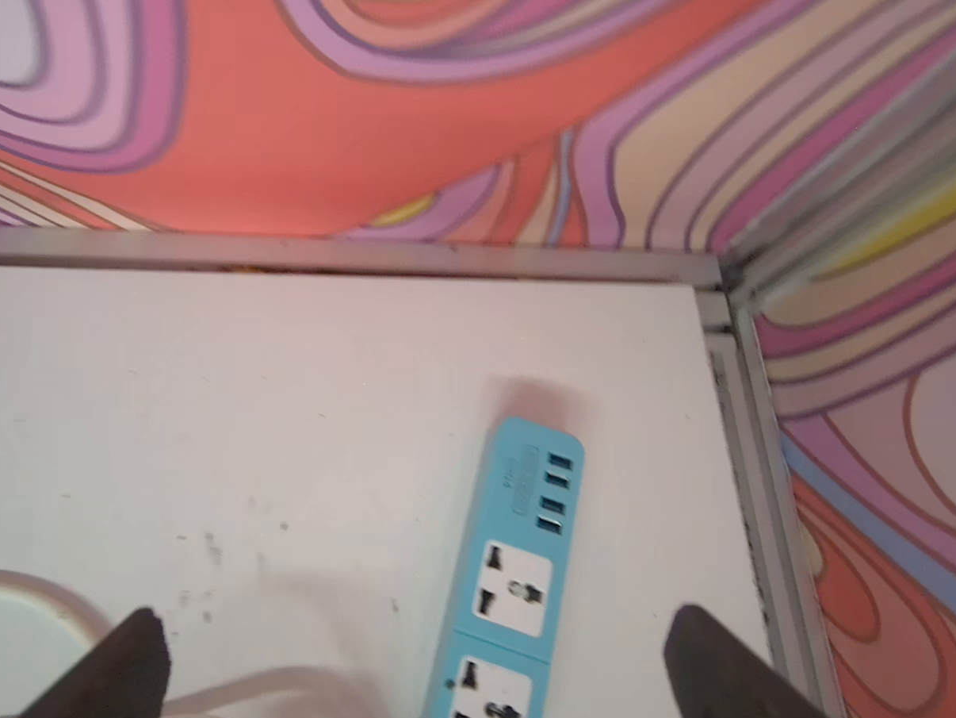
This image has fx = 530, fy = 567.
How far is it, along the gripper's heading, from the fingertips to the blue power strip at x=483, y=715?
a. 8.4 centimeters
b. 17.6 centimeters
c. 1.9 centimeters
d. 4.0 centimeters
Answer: a
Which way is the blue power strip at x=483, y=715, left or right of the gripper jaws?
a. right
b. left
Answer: a
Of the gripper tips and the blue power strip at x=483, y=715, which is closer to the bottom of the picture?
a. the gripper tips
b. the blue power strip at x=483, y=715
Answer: b
